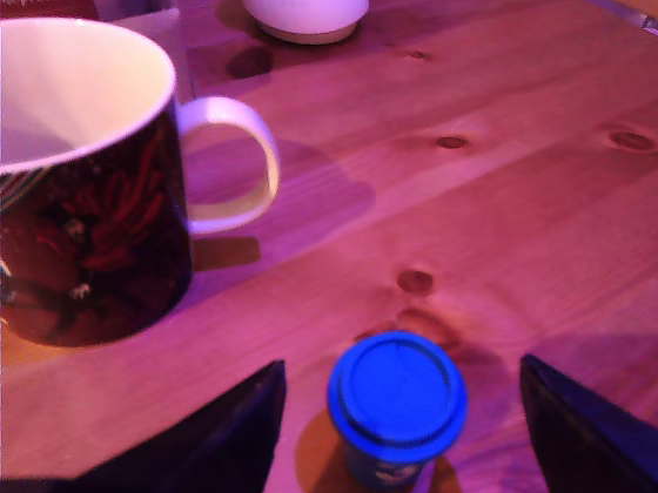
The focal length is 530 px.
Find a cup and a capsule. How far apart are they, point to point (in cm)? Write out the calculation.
Cup: pixel (82, 188), depth ≈ 13.6 cm
Capsule: pixel (396, 403), depth ≈ 13.2 cm
Difference in the image plane ≈ 9.6 cm
Depth difference = 13.6 - 13.2 = 0.4 cm
Total distance = sqrt(difference in the image plane^2 + depth difference^2) = sqrt(9.6^2 + 0.4^2) = 9.6 cm
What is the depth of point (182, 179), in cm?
17.2
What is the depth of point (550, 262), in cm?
23.1
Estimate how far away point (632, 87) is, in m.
0.351
